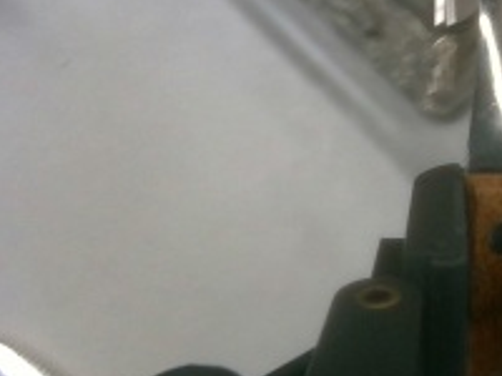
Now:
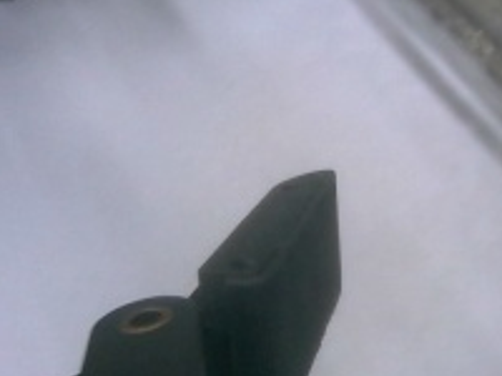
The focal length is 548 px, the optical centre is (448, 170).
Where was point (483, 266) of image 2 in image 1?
[343, 227]
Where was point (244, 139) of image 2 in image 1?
[87, 120]
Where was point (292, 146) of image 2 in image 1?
[140, 124]
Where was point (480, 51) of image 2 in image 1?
[326, 12]
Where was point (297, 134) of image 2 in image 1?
[144, 110]
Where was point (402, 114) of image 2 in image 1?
[254, 81]
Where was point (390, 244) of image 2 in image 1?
[249, 214]
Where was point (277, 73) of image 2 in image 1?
[117, 48]
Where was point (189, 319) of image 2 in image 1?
on the gripper
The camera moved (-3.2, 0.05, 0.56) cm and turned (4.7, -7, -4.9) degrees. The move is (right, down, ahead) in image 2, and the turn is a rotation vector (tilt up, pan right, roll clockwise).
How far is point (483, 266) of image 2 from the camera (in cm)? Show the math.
Match in image 1: (343, 227)
Lens distortion: small
Corrected for the turn = (343, 227) rotated by (-4.7, 7, 4.9) degrees = (404, 265)
Parallax in x = 404 - 483 = -79 px
Pixels from centre = 404 - 448 = -44 px
Depth = (focal length * move right - pixels from centre * move ahead) / parallax = (548 * (-3.2) - (-44) * 0.56) / (-79) = (-1753.6 - (-24.64)) / (-79) = -1728.96 / (-79) = 21.9 cm
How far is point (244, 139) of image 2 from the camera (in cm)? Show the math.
Match in image 1: (87, 120)
Lens distortion: small
Corrected for the turn = (87, 120) rotated by (-4.7, 7, 4.9) degrees = (181, 141)
Parallax in x = 181 - 244 = -63 px
Pixels from centre = 181 - 448 = -267 px
Depth = (focal length * move right - pixels from centre * move ahead) / parallax = (548 * (-3.2) - (-267) * 0.56) / (-63) = (-1753.6 - (-149.52)) / (-63) = -1604.08 / (-63) = 25.5 cm
